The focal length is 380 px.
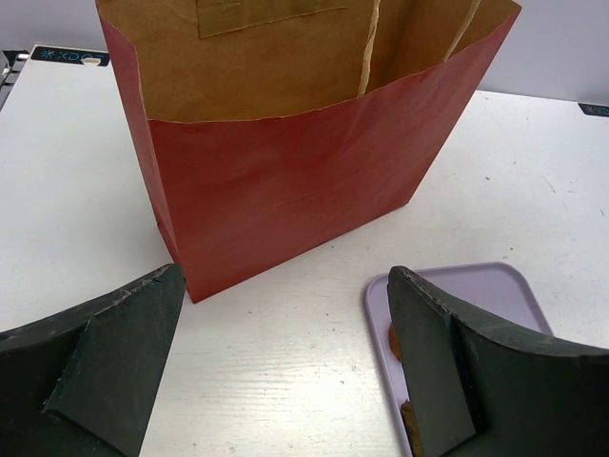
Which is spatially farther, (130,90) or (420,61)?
(420,61)

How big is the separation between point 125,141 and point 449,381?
526 millimetres

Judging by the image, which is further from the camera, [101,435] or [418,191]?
[418,191]

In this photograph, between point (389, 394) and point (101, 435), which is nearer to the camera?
point (101, 435)

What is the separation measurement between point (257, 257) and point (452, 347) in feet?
0.999

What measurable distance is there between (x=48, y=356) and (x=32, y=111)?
0.578 m

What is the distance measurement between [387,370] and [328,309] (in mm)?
90

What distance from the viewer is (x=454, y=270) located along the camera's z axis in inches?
18.70

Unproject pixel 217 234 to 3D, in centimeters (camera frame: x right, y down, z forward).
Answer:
(-6.4, 0.2, 29.9)

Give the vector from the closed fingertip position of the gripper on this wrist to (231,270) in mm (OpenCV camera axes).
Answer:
(-61, 22, 228)

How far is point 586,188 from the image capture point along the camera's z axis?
0.605 metres

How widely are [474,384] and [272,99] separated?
0.364m

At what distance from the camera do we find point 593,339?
46.0cm

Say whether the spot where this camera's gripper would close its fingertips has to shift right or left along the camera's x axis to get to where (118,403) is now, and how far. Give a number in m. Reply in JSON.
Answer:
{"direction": "left", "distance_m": 0.042}

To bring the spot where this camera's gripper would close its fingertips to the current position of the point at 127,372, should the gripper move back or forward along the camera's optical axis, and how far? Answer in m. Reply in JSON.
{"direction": "back", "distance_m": 0.048}

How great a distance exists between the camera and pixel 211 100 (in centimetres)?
34.6

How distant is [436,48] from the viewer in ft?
1.251

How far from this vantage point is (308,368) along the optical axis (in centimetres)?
39.0

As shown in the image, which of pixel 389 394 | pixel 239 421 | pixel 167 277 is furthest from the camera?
pixel 389 394

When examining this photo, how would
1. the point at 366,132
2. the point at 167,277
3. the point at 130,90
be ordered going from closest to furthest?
1. the point at 167,277
2. the point at 130,90
3. the point at 366,132

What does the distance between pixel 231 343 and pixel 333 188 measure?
19.2 cm

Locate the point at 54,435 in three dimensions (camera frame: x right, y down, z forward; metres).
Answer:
(-0.049, 0.041, 0.075)

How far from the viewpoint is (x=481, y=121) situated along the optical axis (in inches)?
25.71

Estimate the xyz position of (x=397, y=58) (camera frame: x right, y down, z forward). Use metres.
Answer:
(0.117, -0.203, 0.434)

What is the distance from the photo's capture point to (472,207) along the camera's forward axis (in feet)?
1.785

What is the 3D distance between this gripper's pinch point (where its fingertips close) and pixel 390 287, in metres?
0.042

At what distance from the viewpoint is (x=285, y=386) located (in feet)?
1.237
